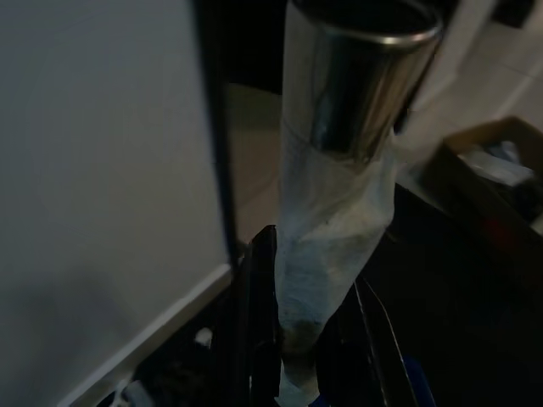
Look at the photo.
* **depth reading for the surface at x=474, y=236:** 87.3 cm
* **farther target (the surface at x=490, y=150, the surface at x=158, y=49):** the surface at x=490, y=150
* **farther-by the surface at x=172, y=298 vs the surface at x=284, y=349:** 59.8 cm
* **the surface at x=223, y=246 vs the surface at x=206, y=103 closest:** the surface at x=206, y=103
* **dist the surface at x=223, y=246 to the surface at x=158, y=49:** 43.9 cm
* **3D dist the surface at x=474, y=236 to the surface at x=284, y=349:** 96.2 cm
